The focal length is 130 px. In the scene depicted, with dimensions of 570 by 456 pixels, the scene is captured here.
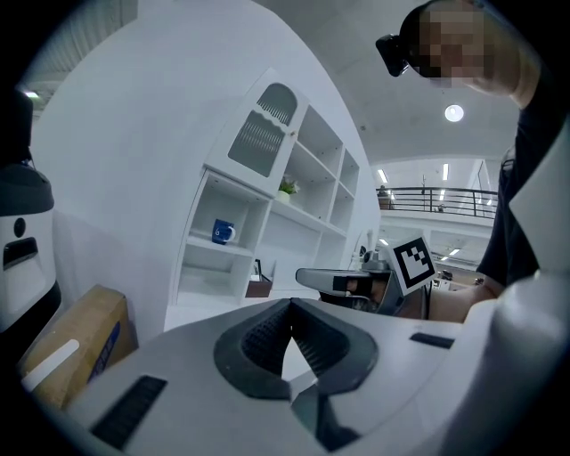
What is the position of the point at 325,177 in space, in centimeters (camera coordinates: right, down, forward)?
(26.5, -34.9, 85.9)

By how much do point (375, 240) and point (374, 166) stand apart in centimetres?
417.4

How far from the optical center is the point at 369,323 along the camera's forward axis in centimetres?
6.0

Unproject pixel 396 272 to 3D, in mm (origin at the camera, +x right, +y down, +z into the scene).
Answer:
(129, 52, 127)

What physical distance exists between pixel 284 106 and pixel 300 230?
2.638 ft

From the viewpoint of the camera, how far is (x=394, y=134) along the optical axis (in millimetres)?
3468

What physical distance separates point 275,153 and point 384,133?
5719 mm

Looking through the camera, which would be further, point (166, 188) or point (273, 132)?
point (273, 132)

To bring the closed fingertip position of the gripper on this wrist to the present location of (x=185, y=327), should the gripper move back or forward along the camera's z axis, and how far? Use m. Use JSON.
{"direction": "back", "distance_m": 0.054}

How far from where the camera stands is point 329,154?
92.8 cm

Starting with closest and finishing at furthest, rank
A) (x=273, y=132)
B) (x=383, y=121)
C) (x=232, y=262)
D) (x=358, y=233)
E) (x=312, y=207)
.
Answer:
(x=273, y=132) < (x=232, y=262) < (x=312, y=207) < (x=358, y=233) < (x=383, y=121)

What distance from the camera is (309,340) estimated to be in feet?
0.261

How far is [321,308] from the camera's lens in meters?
0.087

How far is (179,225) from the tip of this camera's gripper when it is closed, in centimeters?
44.2

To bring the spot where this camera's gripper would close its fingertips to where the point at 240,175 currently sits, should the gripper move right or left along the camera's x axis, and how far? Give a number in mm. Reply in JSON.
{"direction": "left", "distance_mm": 177}

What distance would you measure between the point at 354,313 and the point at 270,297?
0.755m

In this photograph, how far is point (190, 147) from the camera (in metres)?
0.360

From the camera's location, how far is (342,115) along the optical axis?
1.237 m

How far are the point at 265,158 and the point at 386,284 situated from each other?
55.9 cm

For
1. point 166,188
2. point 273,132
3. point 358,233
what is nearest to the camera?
point 166,188

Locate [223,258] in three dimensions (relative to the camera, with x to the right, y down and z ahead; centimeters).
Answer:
(-34.2, 16.4, 69.0)

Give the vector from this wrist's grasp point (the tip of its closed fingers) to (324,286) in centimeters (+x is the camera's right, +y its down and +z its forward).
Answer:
(4.4, 2.4, 6.0)

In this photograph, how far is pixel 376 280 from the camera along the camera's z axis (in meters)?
0.149

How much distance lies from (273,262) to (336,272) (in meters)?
0.775

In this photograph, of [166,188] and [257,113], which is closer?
[166,188]

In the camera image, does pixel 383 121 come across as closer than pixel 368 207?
No

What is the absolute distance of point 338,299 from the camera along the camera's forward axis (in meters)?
0.192
